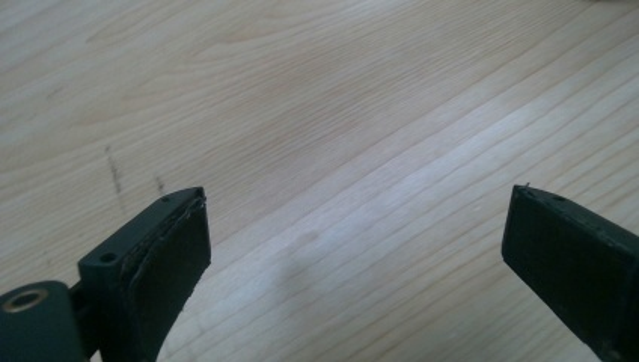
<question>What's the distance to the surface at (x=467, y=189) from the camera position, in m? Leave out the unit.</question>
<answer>0.141</answer>
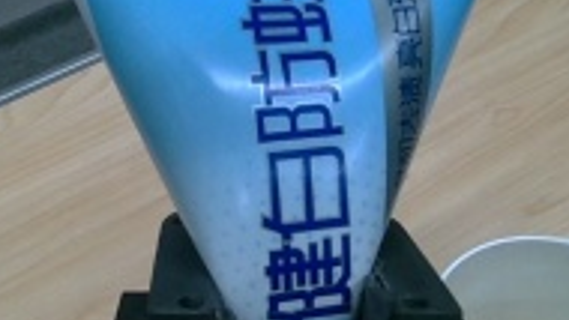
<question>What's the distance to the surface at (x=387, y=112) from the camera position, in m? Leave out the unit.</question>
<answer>0.085</answer>
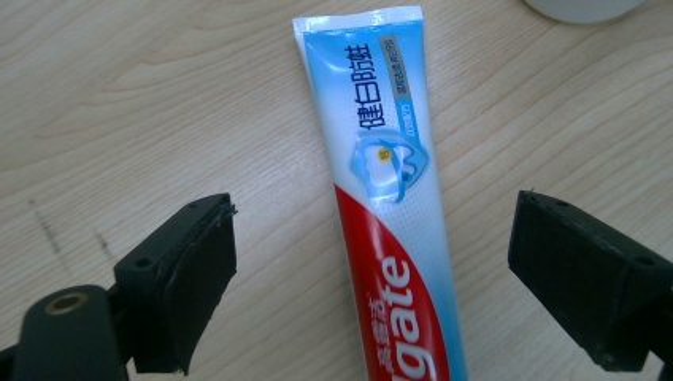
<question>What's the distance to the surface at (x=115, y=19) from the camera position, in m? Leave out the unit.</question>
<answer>0.167</answer>
